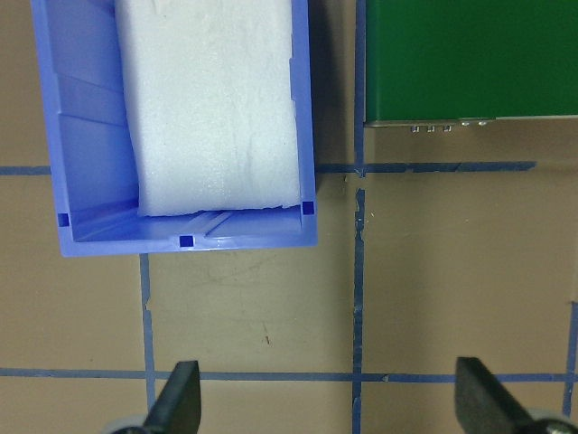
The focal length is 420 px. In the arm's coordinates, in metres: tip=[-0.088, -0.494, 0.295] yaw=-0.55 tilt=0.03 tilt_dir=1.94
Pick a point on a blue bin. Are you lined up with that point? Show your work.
Blue bin: pixel (95, 181)
Spot straight below the gripper: (312, 245)
Gap right in the picture ≈ -0.184 m
Gap up in the picture ≈ 0.075 m
Picture right, in the arm's axes = (cos(yaw), sin(yaw)) = (cos(-0.55), sin(-0.55)) = (0.853, -0.523)
Picture up, in the arm's axes = (-sin(yaw), cos(yaw)) = (0.523, 0.853)
Move = gap right * picture right + gap up * picture up = -0.184 * (0.853, -0.523) + 0.075 * (0.523, 0.853) = (-0.118, 0.160) m
New position = tip + move = (-0.088, -0.494) + (-0.118, 0.160) = (-0.206, -0.334) m
Distance to move = sqrt((-0.118)^2 + 0.160^2) = 0.199 m
Lined up (within 0.02 m)? 0.199 >= 0.02, so no
